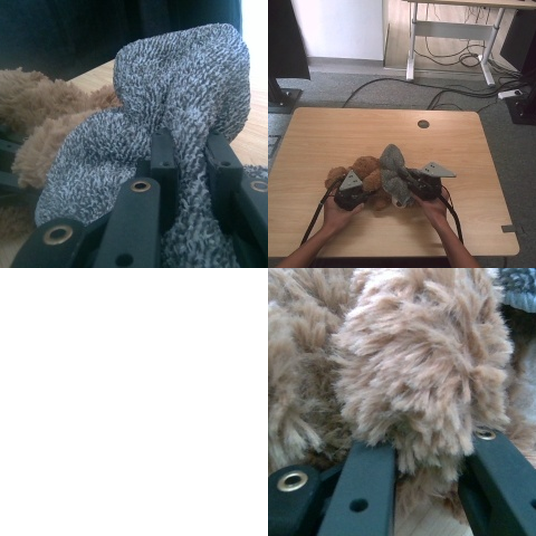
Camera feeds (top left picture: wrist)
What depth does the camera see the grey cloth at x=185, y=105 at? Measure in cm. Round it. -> approximately 9 centimetres
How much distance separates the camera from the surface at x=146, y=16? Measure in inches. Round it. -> approximately 55 inches
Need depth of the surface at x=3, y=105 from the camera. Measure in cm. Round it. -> approximately 20 centimetres
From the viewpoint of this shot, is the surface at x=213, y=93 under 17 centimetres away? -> yes
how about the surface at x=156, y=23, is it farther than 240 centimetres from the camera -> no
